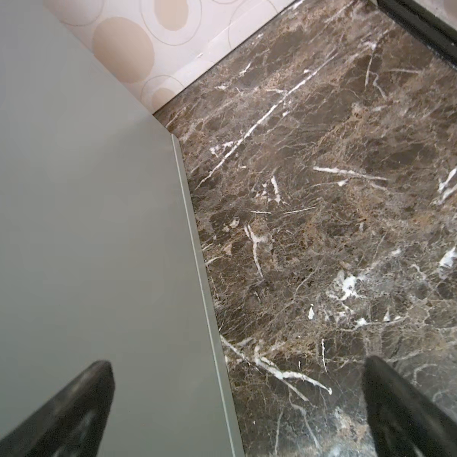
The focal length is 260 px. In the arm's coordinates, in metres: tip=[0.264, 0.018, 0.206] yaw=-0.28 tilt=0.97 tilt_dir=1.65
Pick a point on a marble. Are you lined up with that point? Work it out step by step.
Marble: at (401, 232)
Going straight down, the gripper lands at: (326, 356)
Error right in the image ≈ 0.089 m
Error up in the image ≈ 0.107 m
Image right, in the arm's axes = (cos(yaw), sin(yaw)) = (cos(-0.28), sin(-0.28)) = (0.961, -0.276)
Image up, in the arm's axes = (-sin(yaw), cos(yaw)) = (0.276, 0.961)
Move = error right × image right + error up × image up = 0.089 × (0.961, -0.276) + 0.107 × (0.276, 0.961) = (0.115, 0.078) m
Goal = tip + move = (0.264, 0.018) + (0.115, 0.078) = (0.379, 0.096) m
Length of the move = √(0.115² + 0.078²) = 0.139 m
Lined up (within 0.02 m)? 0.139 ≥ 0.02, so no
